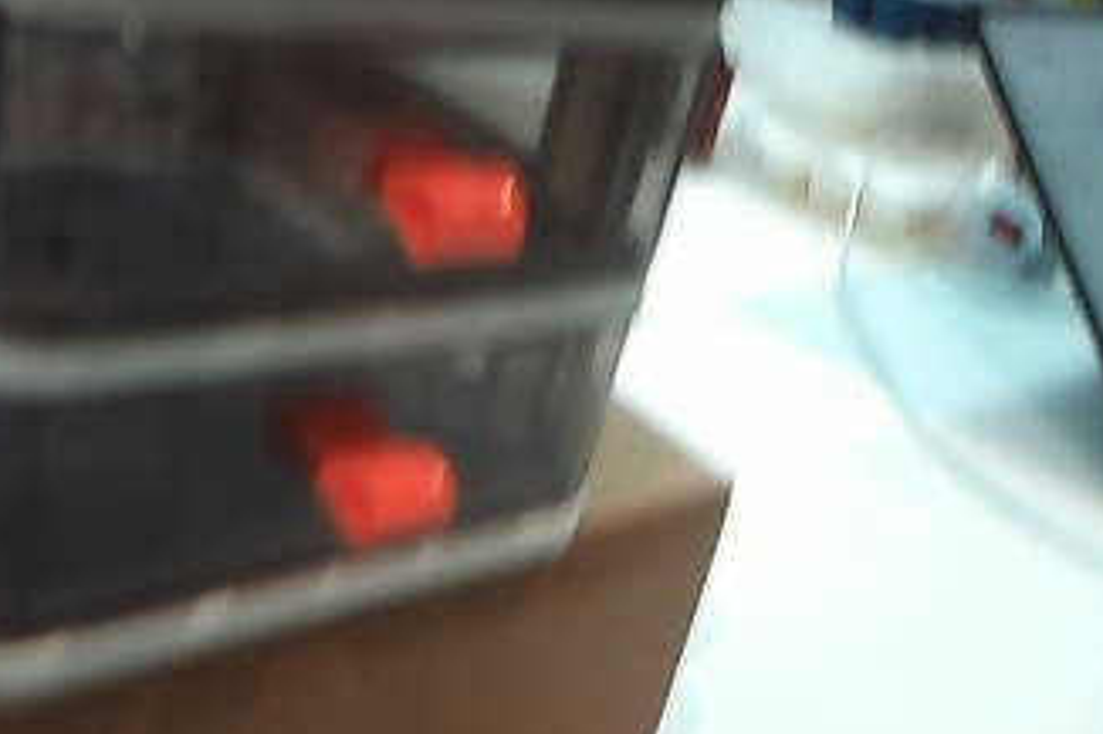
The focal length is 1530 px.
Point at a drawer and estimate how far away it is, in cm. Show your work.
Pixel: (123, 180)
Edges: (293, 310), (310, 43)
Apparent size = sqrt((310 - 293)^2 + (310 - 43)^2) = 268 px
Physical size: about 4.1 cm
Distance from the camera = focal length * physical size / apparent size = 1530 * 4.1 / 268 = 23.4 cm
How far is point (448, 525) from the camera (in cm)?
28.8
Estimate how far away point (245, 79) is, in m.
0.23
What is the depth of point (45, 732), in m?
0.24
